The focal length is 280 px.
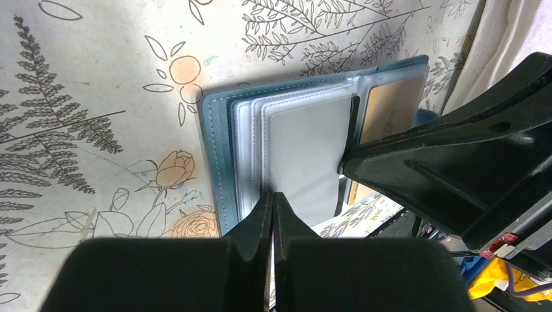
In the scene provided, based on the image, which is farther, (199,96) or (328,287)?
(199,96)

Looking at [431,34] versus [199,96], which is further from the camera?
[431,34]

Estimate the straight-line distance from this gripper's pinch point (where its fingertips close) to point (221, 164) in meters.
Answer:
0.033

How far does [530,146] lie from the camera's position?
0.442 ft

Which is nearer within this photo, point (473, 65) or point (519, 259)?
point (519, 259)

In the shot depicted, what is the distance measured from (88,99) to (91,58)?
0.54 inches

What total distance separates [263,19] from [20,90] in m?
0.092

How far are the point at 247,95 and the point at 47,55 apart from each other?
70 millimetres

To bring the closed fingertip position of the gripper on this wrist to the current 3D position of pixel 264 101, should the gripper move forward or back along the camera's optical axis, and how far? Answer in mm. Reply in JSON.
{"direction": "back", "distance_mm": 26}

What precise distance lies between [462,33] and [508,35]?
0.110ft

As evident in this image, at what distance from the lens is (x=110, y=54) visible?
0.094 meters

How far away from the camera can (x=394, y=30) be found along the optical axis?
0.184 meters

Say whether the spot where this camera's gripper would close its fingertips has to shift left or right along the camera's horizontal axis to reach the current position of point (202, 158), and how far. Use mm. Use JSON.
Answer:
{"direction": "left", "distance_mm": 33}

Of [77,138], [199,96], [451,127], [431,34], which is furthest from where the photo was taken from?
[431,34]

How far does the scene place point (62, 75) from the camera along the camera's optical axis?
8.9 cm

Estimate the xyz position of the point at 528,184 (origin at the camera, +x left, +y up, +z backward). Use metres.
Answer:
(-0.123, -0.012, -0.136)

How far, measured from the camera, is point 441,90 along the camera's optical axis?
262 mm

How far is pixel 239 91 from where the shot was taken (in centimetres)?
12.5

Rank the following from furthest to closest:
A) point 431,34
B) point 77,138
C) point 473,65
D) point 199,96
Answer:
point 473,65 > point 431,34 > point 199,96 > point 77,138

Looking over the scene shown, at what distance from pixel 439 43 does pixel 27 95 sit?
0.262 meters

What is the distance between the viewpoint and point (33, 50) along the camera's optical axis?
3.25 inches

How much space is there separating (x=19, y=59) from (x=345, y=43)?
0.145 metres

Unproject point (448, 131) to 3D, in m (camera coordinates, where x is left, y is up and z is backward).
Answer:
(-0.091, 0.015, -0.148)

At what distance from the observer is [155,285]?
0.030 m

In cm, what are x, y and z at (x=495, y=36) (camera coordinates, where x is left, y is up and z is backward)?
(-18.8, 10.6, -23.8)

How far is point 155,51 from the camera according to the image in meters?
0.102

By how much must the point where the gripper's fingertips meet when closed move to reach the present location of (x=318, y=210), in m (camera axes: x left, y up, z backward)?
(-0.030, -0.015, -0.036)
